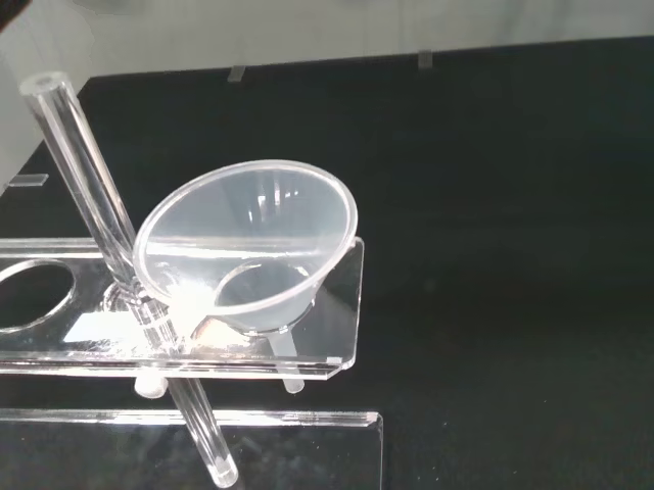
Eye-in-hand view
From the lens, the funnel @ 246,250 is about 280 mm away.
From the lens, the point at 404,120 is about 688 mm away.
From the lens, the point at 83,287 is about 286 mm away.
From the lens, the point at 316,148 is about 667 mm away.
